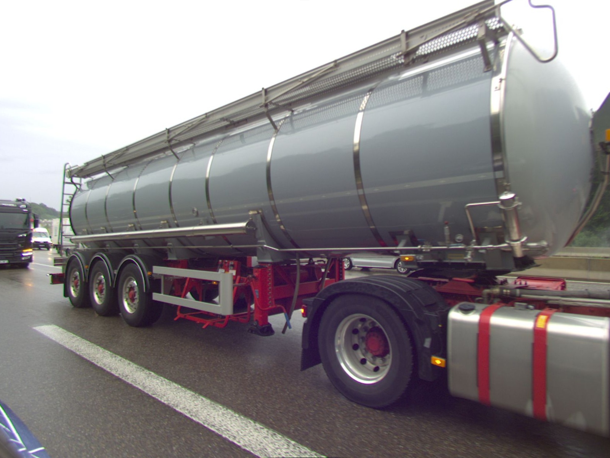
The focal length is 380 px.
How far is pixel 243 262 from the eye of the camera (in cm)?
750

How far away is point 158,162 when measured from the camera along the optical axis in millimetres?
6526

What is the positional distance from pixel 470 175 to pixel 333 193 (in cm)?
136

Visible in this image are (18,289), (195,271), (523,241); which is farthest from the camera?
(18,289)

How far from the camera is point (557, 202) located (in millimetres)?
3250

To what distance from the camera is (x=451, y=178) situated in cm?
311

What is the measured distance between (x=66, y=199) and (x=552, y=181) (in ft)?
32.3

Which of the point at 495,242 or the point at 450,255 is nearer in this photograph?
the point at 495,242

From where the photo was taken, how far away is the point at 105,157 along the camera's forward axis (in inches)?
299

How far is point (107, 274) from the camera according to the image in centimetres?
684

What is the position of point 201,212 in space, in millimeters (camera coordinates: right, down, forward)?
(-1484, -236, 5472)

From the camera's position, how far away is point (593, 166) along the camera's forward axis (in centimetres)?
311

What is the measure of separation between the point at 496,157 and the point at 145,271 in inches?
202

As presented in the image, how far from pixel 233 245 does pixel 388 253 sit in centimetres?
277

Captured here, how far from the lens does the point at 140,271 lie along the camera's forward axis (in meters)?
6.00

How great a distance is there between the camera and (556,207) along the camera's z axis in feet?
10.6

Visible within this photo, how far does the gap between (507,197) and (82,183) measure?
32.2 feet

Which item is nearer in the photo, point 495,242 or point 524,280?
point 495,242

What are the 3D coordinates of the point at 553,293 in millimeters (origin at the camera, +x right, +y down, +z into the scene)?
(2468, 625, 3775)

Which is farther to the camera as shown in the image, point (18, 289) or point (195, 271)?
point (18, 289)

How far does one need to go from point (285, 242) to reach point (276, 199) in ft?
1.82

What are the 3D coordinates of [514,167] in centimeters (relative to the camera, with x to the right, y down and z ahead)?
(159, -45, 288)

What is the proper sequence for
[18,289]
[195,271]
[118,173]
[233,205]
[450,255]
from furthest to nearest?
1. [18,289]
2. [118,173]
3. [195,271]
4. [233,205]
5. [450,255]
